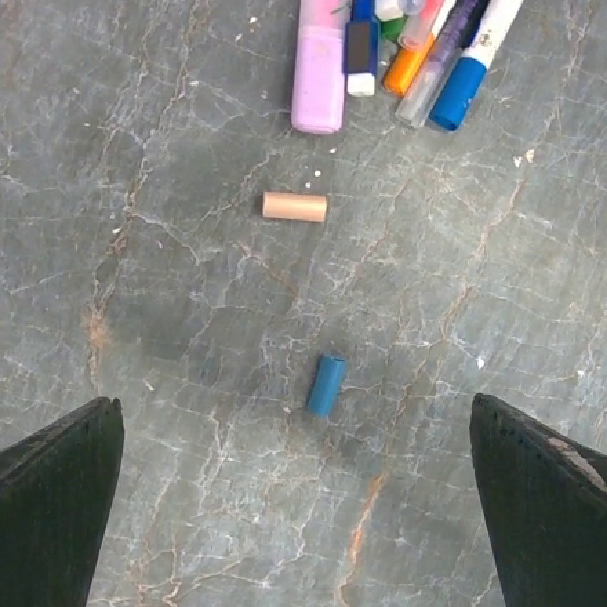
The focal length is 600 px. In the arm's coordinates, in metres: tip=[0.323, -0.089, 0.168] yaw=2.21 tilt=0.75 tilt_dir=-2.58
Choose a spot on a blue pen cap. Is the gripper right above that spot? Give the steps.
Blue pen cap: pixel (330, 369)
Spot straight below the gripper: (276, 327)
Offset right in the picture ≈ 0.026 m
Offset up in the picture ≈ -0.020 m
Picture right, in the arm's axes = (cos(yaw), sin(yaw)) = (cos(2.21), sin(2.21)) = (-0.597, 0.803)
Picture up, in the arm's axes = (-sin(yaw), cos(yaw)) = (-0.803, -0.597)
Move = offset right · picture right + offset up · picture up = 0.026 · (-0.597, 0.803) + (-0.020) · (-0.803, -0.597) = (0.001, 0.033) m
Target = tip + move = (0.323, -0.089) + (0.001, 0.033) = (0.324, -0.056) m
Length of the move = √(0.001² + 0.033²) = 0.033 m
Lined up (within 0.02 m)? 0.033 ≥ 0.02, so no
